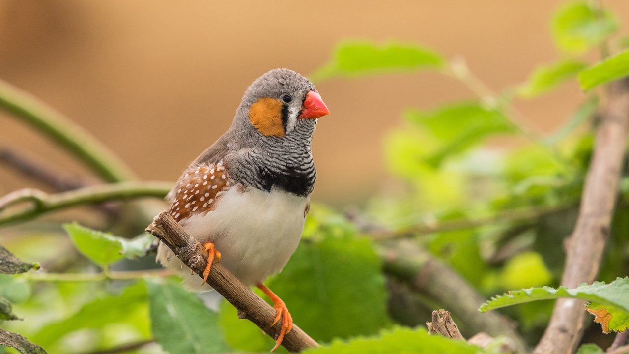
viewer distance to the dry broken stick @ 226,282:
29.0 centimetres
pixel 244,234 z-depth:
33.3 centimetres
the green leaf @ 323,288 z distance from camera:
38.1 centimetres
